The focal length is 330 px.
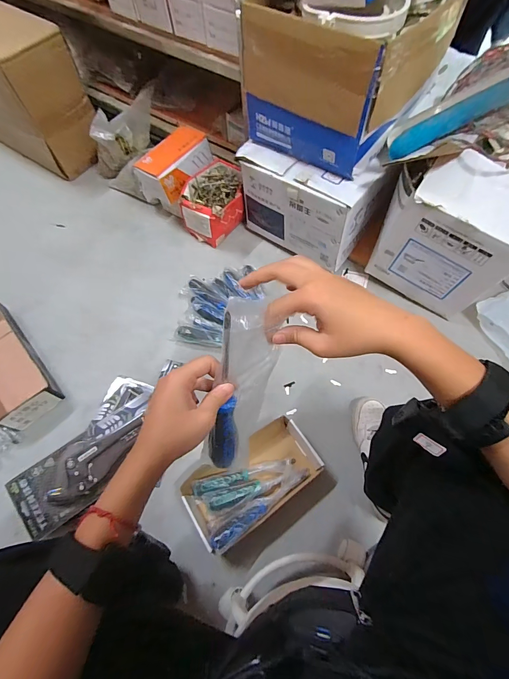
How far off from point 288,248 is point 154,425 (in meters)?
0.725

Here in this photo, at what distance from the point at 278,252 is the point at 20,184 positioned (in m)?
0.872

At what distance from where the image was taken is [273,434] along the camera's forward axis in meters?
0.698

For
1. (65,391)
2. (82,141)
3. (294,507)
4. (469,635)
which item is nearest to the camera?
(469,635)

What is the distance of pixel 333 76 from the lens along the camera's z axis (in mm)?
549

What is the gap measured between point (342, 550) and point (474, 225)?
636 millimetres

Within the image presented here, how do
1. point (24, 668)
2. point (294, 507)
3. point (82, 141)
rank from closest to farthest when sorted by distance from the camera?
1. point (24, 668)
2. point (294, 507)
3. point (82, 141)

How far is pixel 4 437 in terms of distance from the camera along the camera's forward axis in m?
0.730

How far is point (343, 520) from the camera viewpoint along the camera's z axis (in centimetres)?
62.3

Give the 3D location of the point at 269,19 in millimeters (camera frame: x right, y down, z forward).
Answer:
(25, -516, 542)

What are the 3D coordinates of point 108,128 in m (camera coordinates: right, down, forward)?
(-0.404, -0.588, 0.948)

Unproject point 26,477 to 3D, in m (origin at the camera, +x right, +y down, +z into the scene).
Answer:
(-0.436, 0.266, 0.647)

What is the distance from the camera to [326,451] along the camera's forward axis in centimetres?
69.8

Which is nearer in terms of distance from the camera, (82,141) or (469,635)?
(469,635)

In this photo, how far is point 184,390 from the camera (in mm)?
295

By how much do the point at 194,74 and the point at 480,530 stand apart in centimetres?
123.3

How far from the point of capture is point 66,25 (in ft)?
3.355

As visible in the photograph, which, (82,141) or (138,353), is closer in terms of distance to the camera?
(138,353)

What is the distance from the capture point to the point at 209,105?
99.0 cm

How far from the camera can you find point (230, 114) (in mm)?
886

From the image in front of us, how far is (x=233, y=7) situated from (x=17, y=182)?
867 millimetres

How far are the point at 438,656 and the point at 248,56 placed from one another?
87.7cm
